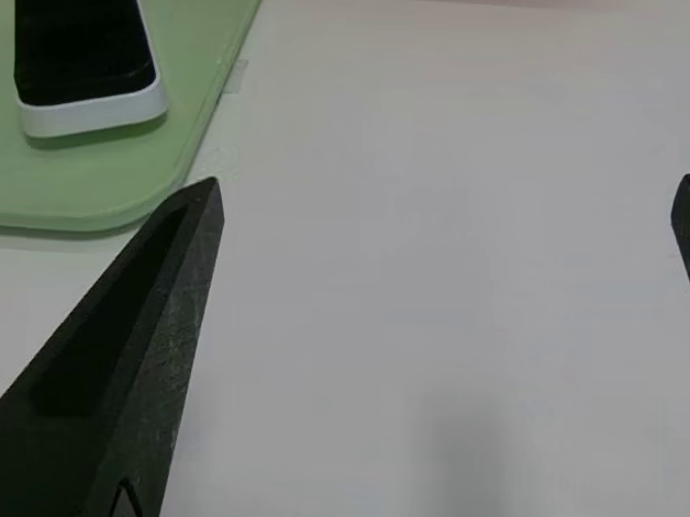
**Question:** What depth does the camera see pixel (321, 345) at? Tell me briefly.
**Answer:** The camera sees pixel (321, 345) at a depth of 23.3 centimetres.

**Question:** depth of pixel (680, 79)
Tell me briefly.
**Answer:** The range from the camera to pixel (680, 79) is 35.2 centimetres.

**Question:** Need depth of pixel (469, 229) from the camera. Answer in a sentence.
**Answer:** Seen from the camera, pixel (469, 229) lies at a depth of 27.1 centimetres.

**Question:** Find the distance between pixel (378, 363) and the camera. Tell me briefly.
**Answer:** Pixel (378, 363) sits 22.7 centimetres from the camera.

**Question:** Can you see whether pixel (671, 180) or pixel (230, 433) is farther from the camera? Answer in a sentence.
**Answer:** Checking pixel (671, 180) against pixel (230, 433), the farther from the camera turns out to be pixel (671, 180).

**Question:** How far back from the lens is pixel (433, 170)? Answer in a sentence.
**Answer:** As far as I can tell, pixel (433, 170) is 29.6 centimetres from the camera.

